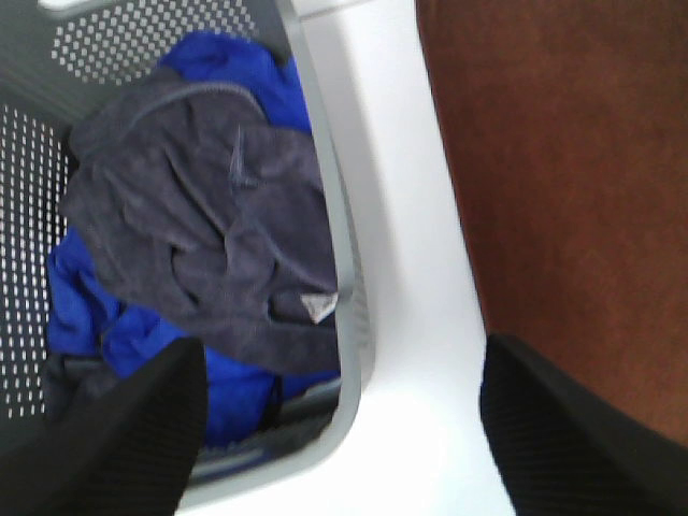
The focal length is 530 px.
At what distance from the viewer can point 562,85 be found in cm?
47.1

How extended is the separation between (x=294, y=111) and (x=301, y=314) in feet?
0.55

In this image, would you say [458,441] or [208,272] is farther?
[458,441]

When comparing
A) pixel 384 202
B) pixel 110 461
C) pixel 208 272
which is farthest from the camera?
pixel 384 202

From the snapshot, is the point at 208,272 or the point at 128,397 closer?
the point at 128,397

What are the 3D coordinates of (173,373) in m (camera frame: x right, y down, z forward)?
(-0.031, 0.026, 0.099)

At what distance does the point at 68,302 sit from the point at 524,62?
0.43 metres

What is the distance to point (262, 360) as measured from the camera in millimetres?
363

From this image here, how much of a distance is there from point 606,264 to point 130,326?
0.38 m

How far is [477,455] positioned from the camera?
16.47 inches

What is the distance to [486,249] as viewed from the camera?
449 millimetres

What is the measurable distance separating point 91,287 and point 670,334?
0.45 m

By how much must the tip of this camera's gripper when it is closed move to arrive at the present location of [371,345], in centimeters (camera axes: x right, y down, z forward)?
(2.5, 6.1, 32.1)

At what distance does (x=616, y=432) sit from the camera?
7.9 centimetres

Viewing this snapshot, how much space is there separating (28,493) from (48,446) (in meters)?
0.01

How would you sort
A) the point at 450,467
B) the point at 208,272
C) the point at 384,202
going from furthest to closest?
1. the point at 384,202
2. the point at 450,467
3. the point at 208,272

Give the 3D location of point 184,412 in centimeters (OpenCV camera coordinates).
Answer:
(-3.1, 3.5, 10.5)

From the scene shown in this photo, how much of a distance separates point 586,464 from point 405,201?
1.317 ft

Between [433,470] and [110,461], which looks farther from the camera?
[433,470]

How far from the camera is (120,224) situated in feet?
1.32

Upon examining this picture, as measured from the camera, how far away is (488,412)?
116 millimetres

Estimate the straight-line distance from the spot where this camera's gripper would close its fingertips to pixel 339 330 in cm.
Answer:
14.3

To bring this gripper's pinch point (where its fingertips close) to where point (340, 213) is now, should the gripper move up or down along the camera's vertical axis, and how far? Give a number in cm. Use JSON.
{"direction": "up", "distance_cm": 4.4}

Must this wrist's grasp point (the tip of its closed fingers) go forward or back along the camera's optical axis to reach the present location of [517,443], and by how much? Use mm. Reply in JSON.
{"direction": "back", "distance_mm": 19}

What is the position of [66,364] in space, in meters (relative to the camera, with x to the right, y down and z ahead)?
(-0.210, 0.099, 0.408)

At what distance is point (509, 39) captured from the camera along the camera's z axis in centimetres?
48.9

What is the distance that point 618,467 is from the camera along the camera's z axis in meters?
0.07
